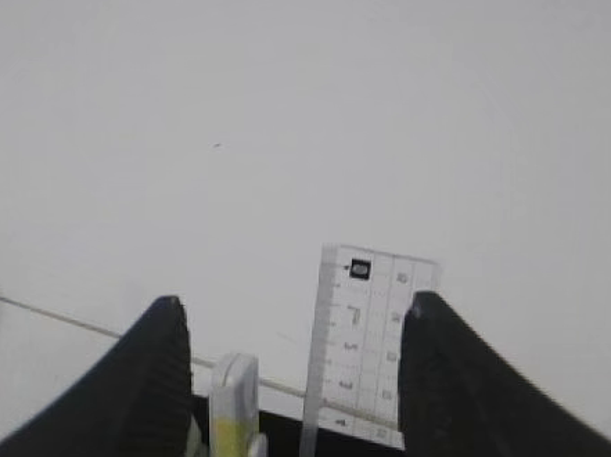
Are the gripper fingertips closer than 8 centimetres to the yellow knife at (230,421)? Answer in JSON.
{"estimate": true}
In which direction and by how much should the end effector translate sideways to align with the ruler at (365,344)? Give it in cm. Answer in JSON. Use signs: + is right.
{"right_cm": 1.8}
